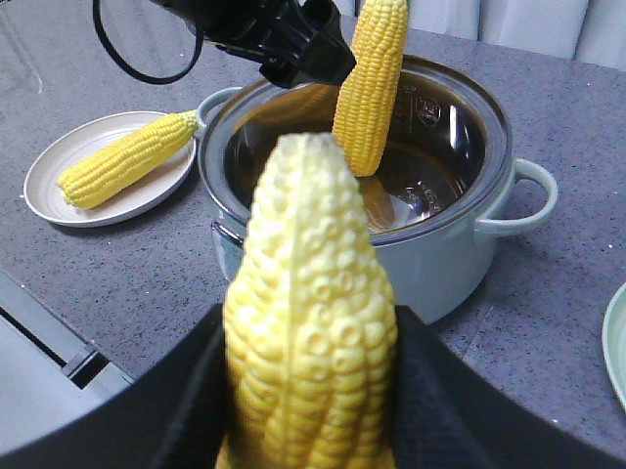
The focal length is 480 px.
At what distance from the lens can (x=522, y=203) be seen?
0.485m

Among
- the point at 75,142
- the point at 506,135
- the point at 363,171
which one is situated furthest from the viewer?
the point at 75,142

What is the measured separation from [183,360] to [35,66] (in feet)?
2.910

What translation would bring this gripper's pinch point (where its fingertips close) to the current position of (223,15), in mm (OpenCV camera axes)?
(-53, -150, 168)

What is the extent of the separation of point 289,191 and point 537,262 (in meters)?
0.403

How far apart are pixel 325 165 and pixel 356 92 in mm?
301

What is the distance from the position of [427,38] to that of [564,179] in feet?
1.133

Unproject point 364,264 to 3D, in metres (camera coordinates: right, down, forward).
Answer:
(0.010, 0.009, 0.095)

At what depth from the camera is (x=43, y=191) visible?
22.03 inches

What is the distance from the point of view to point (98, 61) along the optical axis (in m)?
0.794

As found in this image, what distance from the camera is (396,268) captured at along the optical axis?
30.1 cm

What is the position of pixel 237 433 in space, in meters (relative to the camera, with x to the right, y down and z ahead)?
(-0.015, 0.042, 0.097)

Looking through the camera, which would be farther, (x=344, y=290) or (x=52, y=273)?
(x=52, y=273)

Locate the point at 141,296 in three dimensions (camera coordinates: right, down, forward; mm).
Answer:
(-161, 73, 458)

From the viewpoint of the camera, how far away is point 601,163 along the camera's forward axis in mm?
515

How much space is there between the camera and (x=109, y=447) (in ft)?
0.203

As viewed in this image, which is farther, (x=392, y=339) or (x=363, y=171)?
(x=363, y=171)

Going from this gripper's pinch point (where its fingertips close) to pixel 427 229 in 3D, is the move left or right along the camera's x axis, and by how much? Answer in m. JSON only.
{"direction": "right", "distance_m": 0.067}

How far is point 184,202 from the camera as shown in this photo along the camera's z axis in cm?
54.2

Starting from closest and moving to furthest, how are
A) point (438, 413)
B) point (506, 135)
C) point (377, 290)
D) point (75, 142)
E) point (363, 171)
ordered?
point (438, 413)
point (377, 290)
point (506, 135)
point (363, 171)
point (75, 142)

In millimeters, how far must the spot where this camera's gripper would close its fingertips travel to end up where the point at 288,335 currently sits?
34

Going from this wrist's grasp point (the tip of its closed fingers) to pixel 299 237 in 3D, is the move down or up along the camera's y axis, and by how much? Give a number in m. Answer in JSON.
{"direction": "up", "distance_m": 0.026}

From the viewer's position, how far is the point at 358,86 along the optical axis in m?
0.377

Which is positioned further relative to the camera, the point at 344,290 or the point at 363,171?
the point at 363,171

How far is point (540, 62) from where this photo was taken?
655 millimetres

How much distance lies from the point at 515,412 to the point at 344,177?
5.1cm

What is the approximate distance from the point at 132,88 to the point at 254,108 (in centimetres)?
40.2
